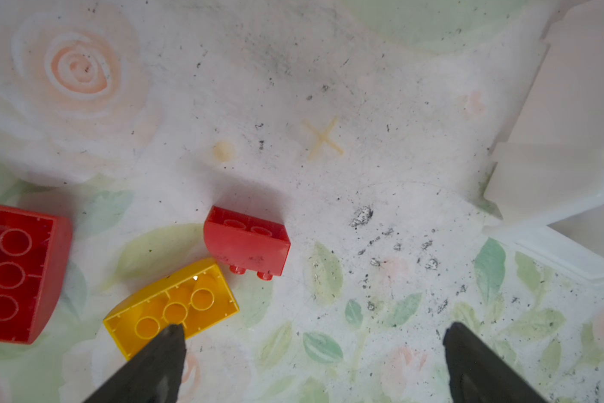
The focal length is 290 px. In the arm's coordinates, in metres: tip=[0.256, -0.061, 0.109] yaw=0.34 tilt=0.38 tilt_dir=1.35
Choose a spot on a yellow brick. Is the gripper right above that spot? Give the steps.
Yellow brick: pixel (171, 308)
Spot straight below the gripper: (292, 256)
Error right in the image: about -0.068 m
Error up in the image: about -0.027 m
Image right, in the arm's axes = (cos(yaw), sin(yaw)) = (cos(0.34), sin(0.34)) = (0.943, 0.333)
Image up, in the arm's axes = (-sin(yaw), cos(yaw)) = (-0.333, 0.943)
Move = error right * image right + error up * image up = -0.068 * (0.943, 0.333) + (-0.027) * (-0.333, 0.943) = (-0.055, -0.048) m
Target = tip + move = (0.256, -0.061) + (-0.055, -0.048) = (0.201, -0.109) m
Length of the move = sqrt((-0.055)^2 + (-0.048)^2) = 0.073 m
Lined up (within 0.02 m)? 0.073 >= 0.02, so no
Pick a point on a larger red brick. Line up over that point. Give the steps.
Larger red brick: pixel (13, 273)
Spot straight below the gripper: (292, 256)
Error right in the image: about -0.138 m
Error up in the image: about 0.000 m
Image right, in the arm's axes = (cos(yaw), sin(yaw)) = (cos(0.34), sin(0.34)) = (0.943, 0.333)
Image up, in the arm's axes = (-sin(yaw), cos(yaw)) = (-0.333, 0.943)
Move = error right * image right + error up * image up = -0.138 * (0.943, 0.333) + 0.000 * (-0.333, 0.943) = (-0.130, -0.046) m
Target = tip + move = (0.256, -0.061) + (-0.130, -0.046) = (0.126, -0.107) m
Length of the move = sqrt((-0.130)^2 + (-0.046)^2) = 0.138 m
Lined up before the move (within 0.02 m)? 0.138 >= 0.02, so no
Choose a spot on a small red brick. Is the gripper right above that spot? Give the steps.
Small red brick: pixel (247, 242)
Spot straight below the gripper: (292, 256)
Error right in the image: about -0.024 m
Error up in the image: about 0.010 m
Image right, in the arm's axes = (cos(yaw), sin(yaw)) = (cos(0.34), sin(0.34)) = (0.943, 0.333)
Image up, in the arm's axes = (-sin(yaw), cos(yaw)) = (-0.333, 0.943)
Move = error right * image right + error up * image up = -0.024 * (0.943, 0.333) + 0.010 * (-0.333, 0.943) = (-0.026, 0.001) m
Target = tip + move = (0.256, -0.061) + (-0.026, 0.001) = (0.230, -0.060) m
Length of the move = sqrt((-0.026)^2 + 0.001^2) = 0.026 m
Lined up (within 0.02 m)? 0.026 >= 0.02, so no
